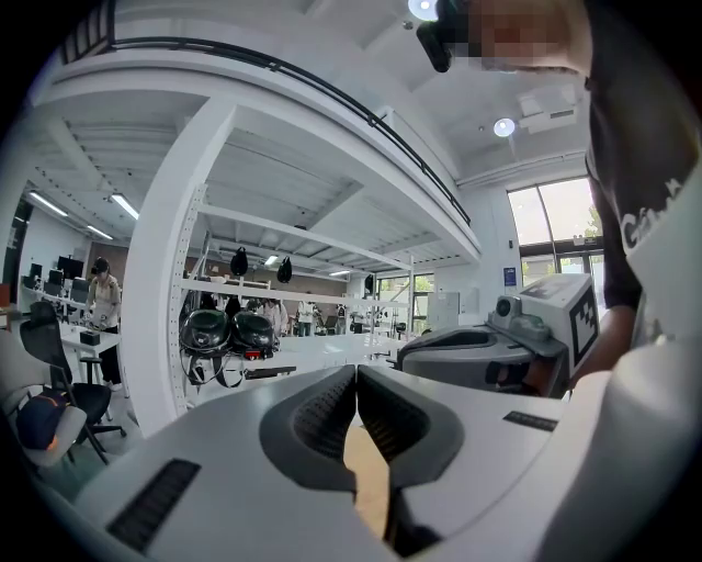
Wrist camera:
> Distance of the surface at (376, 184) relative to the surface at (219, 336), in cm? A rough figure will do. Digits only.
181
> Say which is more distant from the camera: the surface at (478, 234) or the surface at (219, 336).
surface at (478, 234)
> Which sits in front relative to the camera, the surface at (384, 319) or the surface at (376, 184)?
surface at (376, 184)
> what is distance of the surface at (252, 214) to the camera
Use cm. A rough figure will do. Digits only.
253
> camera to the surface at (431, 159) distance pls
Use cm. A rough figure will do. Digits only.
296
> Judge whether the surface at (250, 379) lies more than 300 cm away from the camera. Reply YES or NO.
NO
